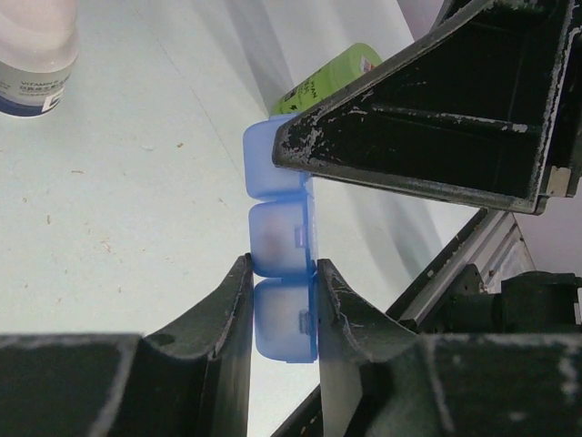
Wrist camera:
For this image, is the camera closer to the surface at (353, 254) or not, when compared with the surface at (121, 123)? Reply YES or NO.
Answer:
NO
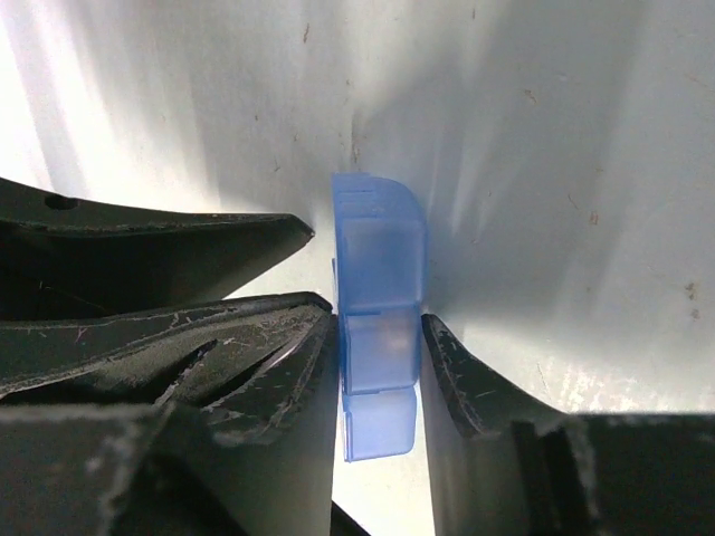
For this image, is the camera closer to the surface at (477, 188) or not, when compared with the surface at (518, 419)? Reply YES or NO.
Answer:
NO
